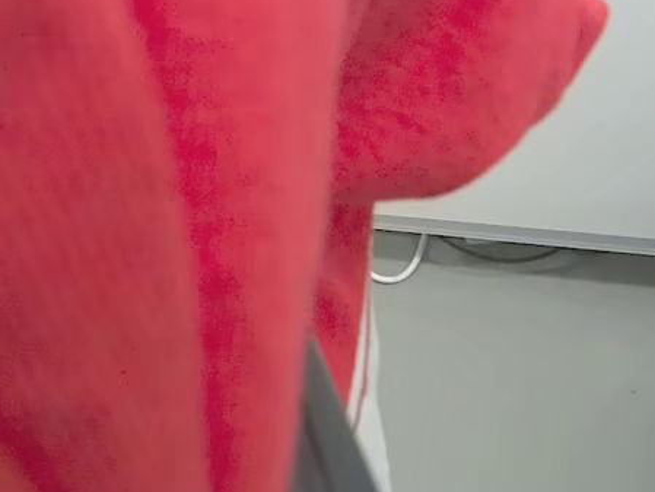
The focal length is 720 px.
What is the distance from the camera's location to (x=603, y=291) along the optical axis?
81.1 centimetres

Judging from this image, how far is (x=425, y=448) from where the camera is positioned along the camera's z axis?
670 millimetres

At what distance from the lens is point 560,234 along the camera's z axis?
0.77 m

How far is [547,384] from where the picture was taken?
72.2 cm

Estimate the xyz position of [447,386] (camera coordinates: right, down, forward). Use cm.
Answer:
(10.8, 13.0, 72.1)

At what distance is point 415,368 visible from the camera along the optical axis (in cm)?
73.7

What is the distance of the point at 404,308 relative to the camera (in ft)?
2.60

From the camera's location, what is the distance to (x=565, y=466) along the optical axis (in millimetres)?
658

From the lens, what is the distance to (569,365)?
2.421 ft

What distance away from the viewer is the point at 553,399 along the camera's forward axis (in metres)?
0.71
